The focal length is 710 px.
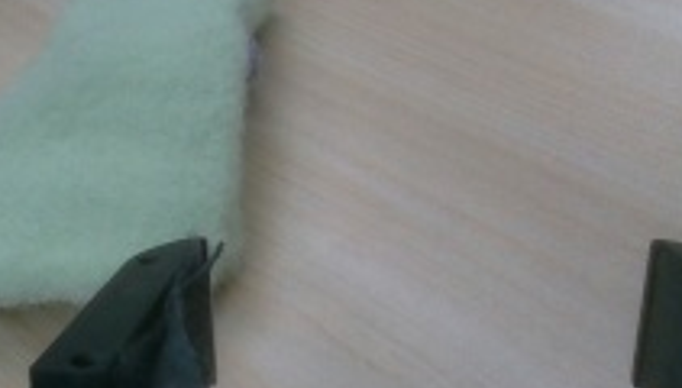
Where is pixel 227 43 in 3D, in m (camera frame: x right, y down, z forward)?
(-0.025, -0.033, 0.160)

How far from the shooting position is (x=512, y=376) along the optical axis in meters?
0.134

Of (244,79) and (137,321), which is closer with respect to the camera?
(137,321)

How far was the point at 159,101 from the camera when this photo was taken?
0.152 meters

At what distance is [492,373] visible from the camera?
135 millimetres

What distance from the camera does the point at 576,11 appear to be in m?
0.191

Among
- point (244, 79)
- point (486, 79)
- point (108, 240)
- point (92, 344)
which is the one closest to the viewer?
point (92, 344)

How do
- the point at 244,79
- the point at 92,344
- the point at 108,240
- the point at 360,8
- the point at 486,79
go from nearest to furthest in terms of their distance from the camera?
the point at 92,344 → the point at 108,240 → the point at 244,79 → the point at 486,79 → the point at 360,8

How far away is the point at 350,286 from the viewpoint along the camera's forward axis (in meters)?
0.151

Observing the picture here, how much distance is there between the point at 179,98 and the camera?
0.498 feet

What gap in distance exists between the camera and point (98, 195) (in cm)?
14.4

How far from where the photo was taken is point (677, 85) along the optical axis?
0.172m

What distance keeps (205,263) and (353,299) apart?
0.209ft

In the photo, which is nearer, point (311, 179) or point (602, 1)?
point (311, 179)

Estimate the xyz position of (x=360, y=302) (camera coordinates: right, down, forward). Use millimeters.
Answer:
(4, 23, 148)

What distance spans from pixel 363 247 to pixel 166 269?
0.075 meters

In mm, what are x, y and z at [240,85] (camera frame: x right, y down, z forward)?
(-22, -24, 159)

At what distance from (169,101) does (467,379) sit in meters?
0.084

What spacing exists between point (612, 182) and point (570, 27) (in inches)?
2.02

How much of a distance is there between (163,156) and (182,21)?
0.120ft

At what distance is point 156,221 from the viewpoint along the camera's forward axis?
0.139 meters

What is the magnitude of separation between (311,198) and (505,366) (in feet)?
0.194

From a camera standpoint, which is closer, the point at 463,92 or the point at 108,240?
the point at 108,240
